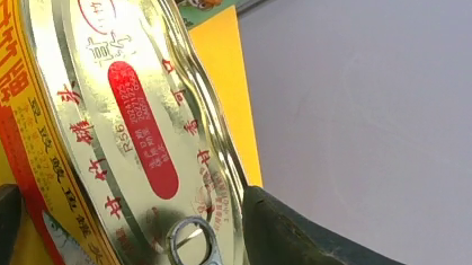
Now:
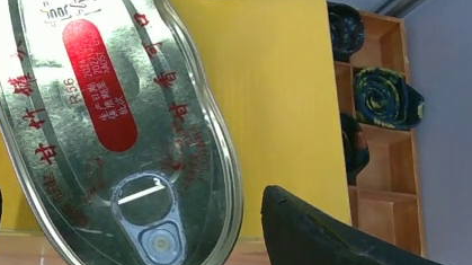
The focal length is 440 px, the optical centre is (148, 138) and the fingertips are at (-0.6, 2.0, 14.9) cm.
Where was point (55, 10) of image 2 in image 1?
[99, 49]
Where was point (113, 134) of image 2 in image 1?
[161, 182]
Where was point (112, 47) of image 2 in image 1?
[149, 93]
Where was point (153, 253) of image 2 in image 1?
out of view
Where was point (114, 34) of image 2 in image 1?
[149, 79]
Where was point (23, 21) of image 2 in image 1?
[73, 59]
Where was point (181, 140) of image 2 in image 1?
[208, 184]
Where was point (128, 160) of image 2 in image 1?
[176, 206]
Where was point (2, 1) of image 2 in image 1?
[51, 33]
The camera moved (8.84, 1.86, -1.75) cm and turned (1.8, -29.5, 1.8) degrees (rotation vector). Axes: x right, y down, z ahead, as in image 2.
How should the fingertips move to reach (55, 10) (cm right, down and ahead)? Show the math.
Match in image 1: (99, 49)
Lens distortion: small
Without the rotation = (99, 49) rotated by (-1.8, 29.5, -1.8) degrees = (333, 55)
Disparity in x = 333 - 55 = 278 px
Pixels from centre = 333 - 148 = 185 px
Depth = (focal length · move right - pixels from centre · move ahead) / disparity = (440 · 8.84 - 185 · (-1.75)) / 278 = (3889.6 - (-323.75)) / 278 = 4213.35 / 278 = 15.2 cm
Right of the camera = (x - centre x) · depth / focal length = (55 - 148) · 15.2 / 440 = -3.2 cm
Down from the camera = (y - centre y) · depth / focal length = (10 - 138) · 15.2 / 440 = -4.4 cm
Offset = (right, down, depth) - fingertips = (-3.2, -4.4, 15.2) - (-0.6, 2.0, 14.9) = (-2.6, -6.4, 0.3) cm
Would the fingertips close on that exact spot? no
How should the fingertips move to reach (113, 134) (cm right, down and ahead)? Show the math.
Match in image 1: (161, 182)
Lens distortion: small
Without the rotation = (161, 182) rotated by (-1.8, 29.5, -1.8) degrees = (417, 200)
Disparity in x = 417 - 113 = 304 px
Pixels from centre = 417 - 148 = 269 px
Depth = (focal length · move right - pixels from centre · move ahead) / disparity = (440 · 8.84 - 269 · (-1.75)) / 304 = (3889.6 - (-470.75)) / 304 = 4360.35 / 304 = 14.3 cm
Right of the camera = (x - centre x) · depth / focal length = (113 - 148) · 14.3 / 440 = -1.1 cm
Down from the camera = (y - centre y) · depth / focal length = (134 - 138) · 14.3 / 440 = -0.1 cm
Offset = (right, down, depth) - fingertips = (-1.1, -0.1, 14.3) - (-0.6, 2.0, 14.9) = (-0.5, -2.1, -0.6) cm
Would the fingertips close on that exact spot? no
